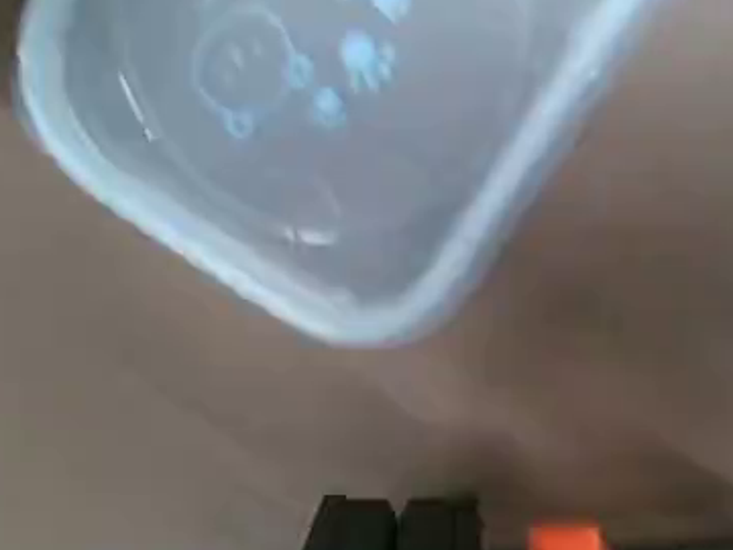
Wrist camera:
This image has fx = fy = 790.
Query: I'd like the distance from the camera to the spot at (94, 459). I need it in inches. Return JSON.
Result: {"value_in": 8.7}
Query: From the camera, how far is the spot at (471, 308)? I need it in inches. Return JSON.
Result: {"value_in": 6.9}
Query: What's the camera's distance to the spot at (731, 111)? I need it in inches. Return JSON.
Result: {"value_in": 5.7}
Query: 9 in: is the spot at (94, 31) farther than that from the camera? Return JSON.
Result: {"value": false}
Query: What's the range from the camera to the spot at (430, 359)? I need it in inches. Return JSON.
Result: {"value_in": 7.2}
